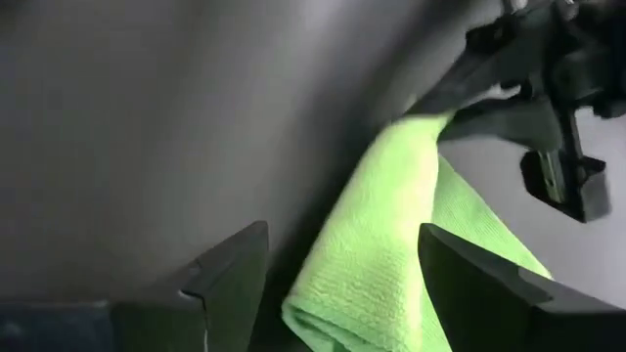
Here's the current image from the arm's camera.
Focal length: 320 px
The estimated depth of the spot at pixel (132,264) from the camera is 124 millimetres.
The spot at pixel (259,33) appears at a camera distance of 201 millimetres.
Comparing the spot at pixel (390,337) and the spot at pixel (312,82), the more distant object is the spot at pixel (312,82).
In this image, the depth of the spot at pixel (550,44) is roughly 167 millimetres.
